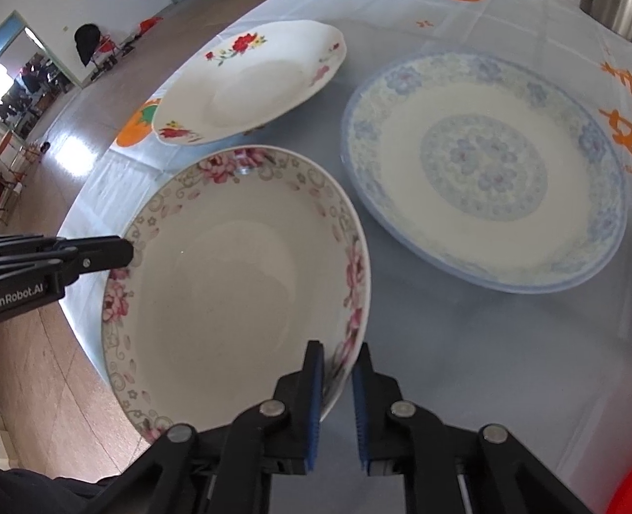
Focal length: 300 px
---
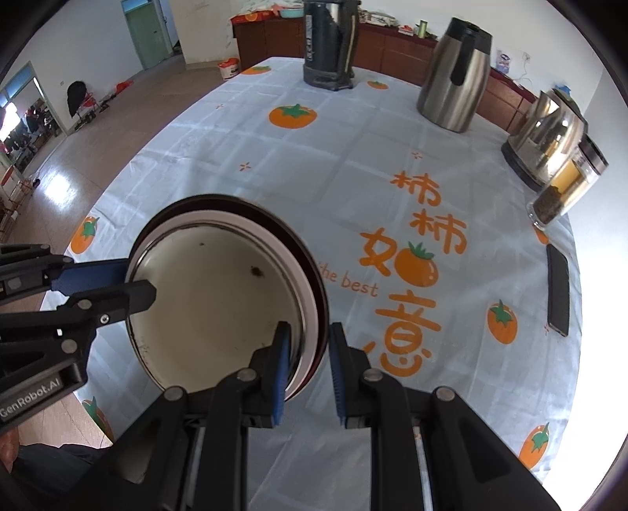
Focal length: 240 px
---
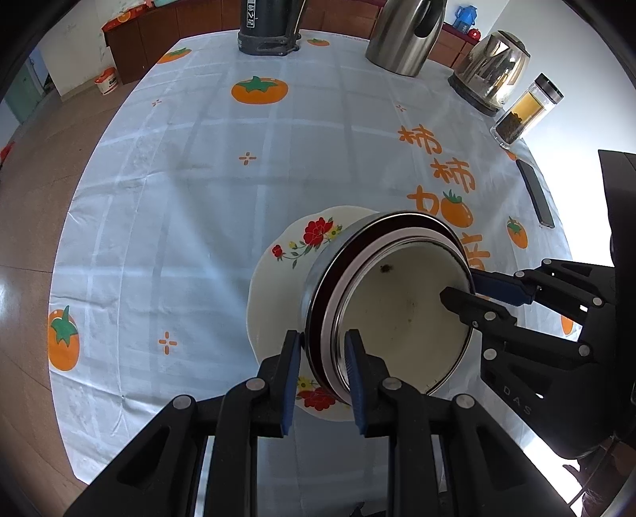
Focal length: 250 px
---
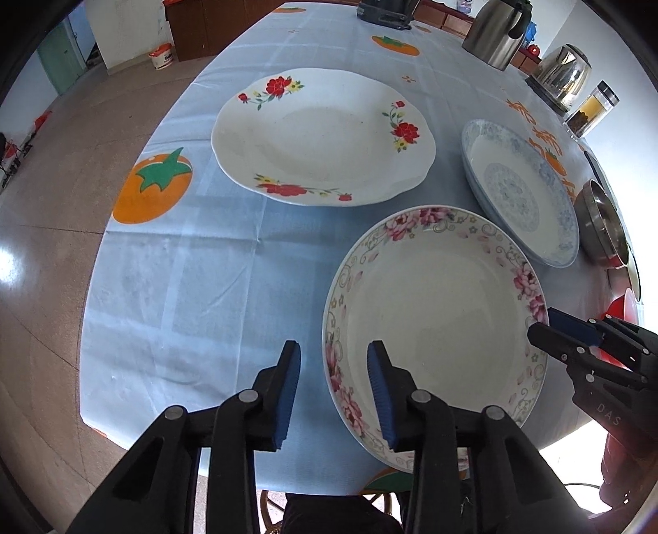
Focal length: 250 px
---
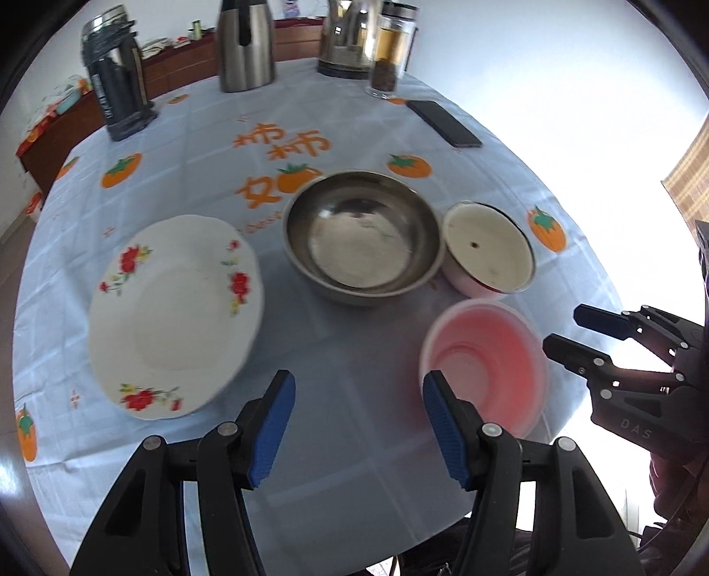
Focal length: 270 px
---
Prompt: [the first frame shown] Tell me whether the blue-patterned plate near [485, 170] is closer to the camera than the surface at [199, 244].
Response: yes

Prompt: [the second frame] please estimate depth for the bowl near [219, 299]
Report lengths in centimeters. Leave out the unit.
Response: 14.4

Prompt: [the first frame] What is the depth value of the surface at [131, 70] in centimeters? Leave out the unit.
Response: 262.0

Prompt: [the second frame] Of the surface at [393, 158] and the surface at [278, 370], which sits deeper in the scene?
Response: surface at [393, 158]

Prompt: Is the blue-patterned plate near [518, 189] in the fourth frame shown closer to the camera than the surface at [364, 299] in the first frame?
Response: no

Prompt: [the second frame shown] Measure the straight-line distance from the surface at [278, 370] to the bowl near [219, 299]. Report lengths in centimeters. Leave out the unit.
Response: 7.8

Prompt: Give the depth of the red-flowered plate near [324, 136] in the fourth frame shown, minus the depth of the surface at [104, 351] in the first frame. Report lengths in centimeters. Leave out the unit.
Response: 4.5

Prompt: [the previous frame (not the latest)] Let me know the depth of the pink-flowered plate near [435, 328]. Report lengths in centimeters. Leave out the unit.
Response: 16.1

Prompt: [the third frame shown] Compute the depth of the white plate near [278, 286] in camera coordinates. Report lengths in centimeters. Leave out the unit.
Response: 18.7

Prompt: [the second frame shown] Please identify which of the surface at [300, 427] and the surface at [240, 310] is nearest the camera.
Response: surface at [240, 310]

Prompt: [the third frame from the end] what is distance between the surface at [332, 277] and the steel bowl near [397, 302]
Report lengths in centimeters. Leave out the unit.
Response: 7.8

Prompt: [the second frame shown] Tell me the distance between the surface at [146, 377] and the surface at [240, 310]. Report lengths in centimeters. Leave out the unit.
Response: 18.9

